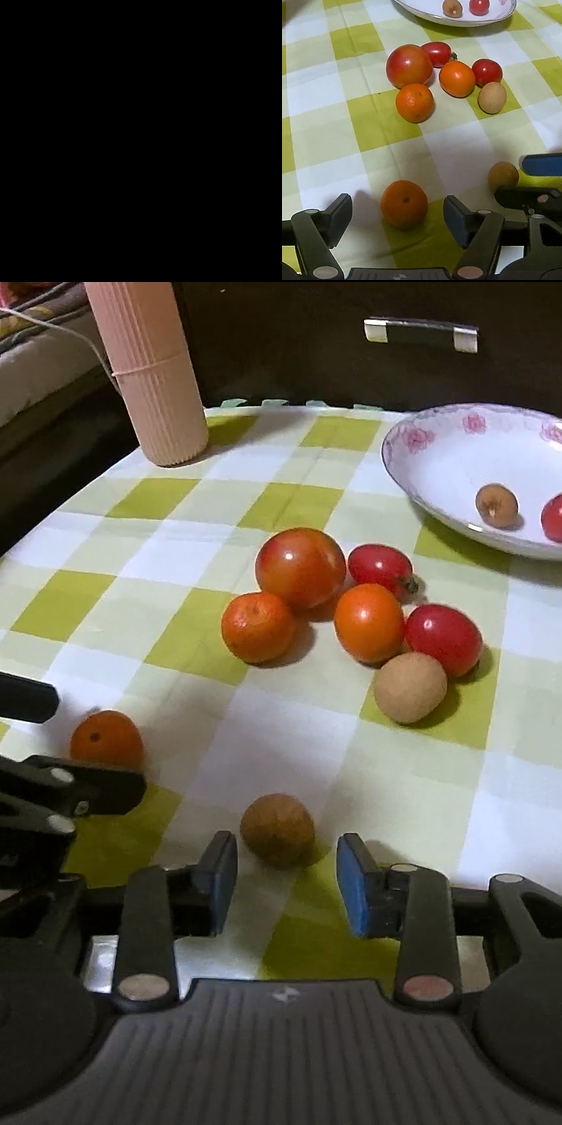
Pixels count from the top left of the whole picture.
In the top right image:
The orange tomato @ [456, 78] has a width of 0.04m.
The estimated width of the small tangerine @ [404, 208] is 0.03m.
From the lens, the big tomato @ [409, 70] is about 0.20m away.
